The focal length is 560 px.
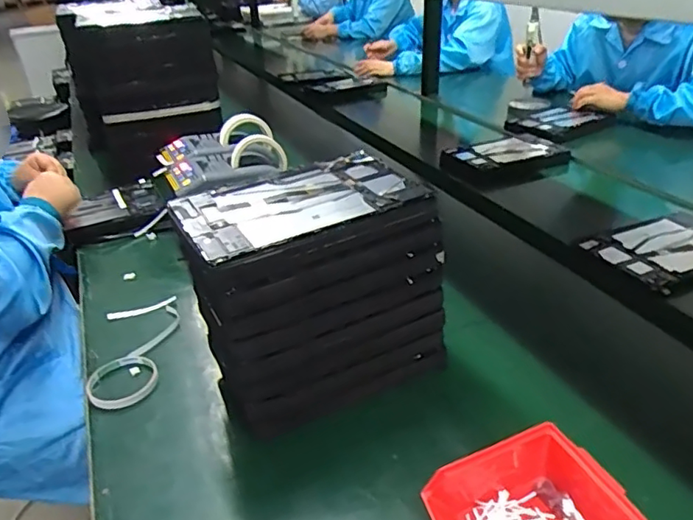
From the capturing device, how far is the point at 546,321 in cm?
77.2

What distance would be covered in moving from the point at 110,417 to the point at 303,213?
0.335 m

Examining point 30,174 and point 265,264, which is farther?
point 30,174

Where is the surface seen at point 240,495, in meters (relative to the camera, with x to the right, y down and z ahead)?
(-0.102, 0.227, 0.542)

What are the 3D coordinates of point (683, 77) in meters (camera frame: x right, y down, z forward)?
(0.776, -0.421, 1.308)

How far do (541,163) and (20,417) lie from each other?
3.554ft

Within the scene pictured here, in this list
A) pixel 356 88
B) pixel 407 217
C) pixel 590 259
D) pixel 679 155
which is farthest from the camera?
pixel 356 88

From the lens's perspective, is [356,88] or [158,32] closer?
[158,32]

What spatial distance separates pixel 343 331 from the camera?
588 mm

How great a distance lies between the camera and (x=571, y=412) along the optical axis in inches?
23.33

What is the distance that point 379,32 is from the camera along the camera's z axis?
8.646 ft

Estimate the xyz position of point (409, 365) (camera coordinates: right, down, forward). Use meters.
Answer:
(0.072, 0.121, 0.645)

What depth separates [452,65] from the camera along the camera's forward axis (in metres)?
1.872

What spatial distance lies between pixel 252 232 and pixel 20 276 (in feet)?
1.702

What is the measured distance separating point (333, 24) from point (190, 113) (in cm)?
154.4

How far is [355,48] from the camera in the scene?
8.448ft

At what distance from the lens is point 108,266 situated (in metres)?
1.029

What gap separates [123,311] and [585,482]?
0.639 m

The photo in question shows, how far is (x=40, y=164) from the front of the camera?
1.065 metres

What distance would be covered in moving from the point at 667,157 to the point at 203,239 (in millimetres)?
1185

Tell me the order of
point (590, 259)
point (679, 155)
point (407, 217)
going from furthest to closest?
1. point (679, 155)
2. point (590, 259)
3. point (407, 217)

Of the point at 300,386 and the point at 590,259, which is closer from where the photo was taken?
the point at 300,386

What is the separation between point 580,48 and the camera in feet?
4.918
